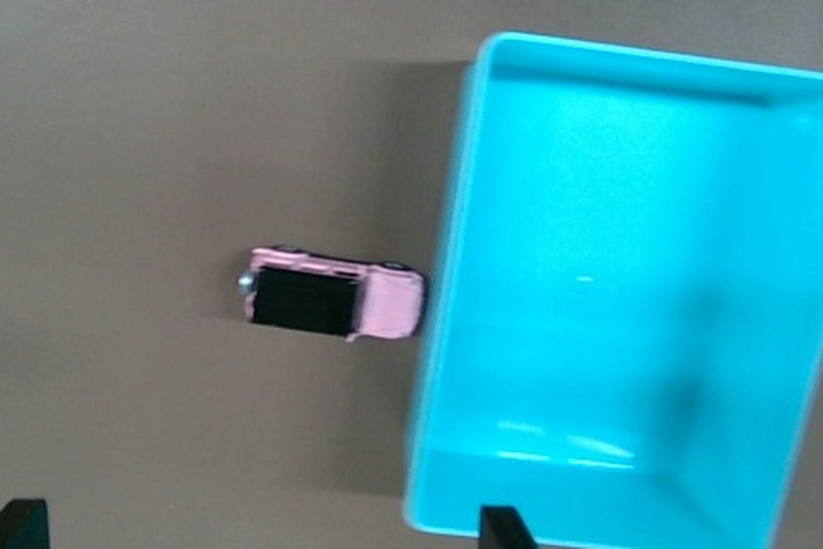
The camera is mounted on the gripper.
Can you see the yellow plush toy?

No

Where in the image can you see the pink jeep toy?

328,298

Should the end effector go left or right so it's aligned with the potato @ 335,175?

Not in view

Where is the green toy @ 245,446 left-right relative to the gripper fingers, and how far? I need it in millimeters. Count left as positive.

Not found

